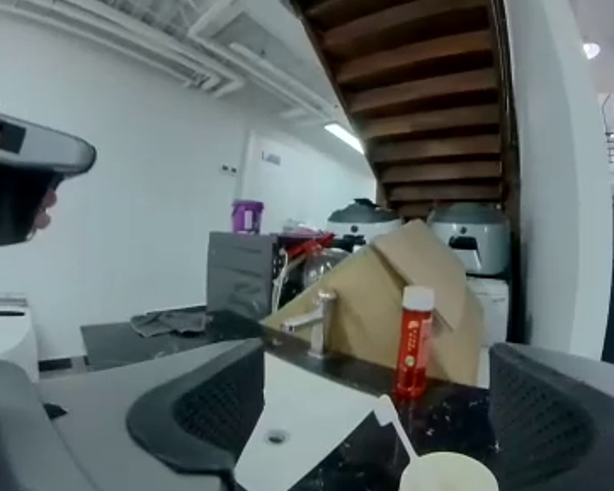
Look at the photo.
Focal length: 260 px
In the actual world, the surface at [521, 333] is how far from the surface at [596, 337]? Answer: 1.22 m
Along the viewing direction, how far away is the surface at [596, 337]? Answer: 0.36 m
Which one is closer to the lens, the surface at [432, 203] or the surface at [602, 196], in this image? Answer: the surface at [602, 196]
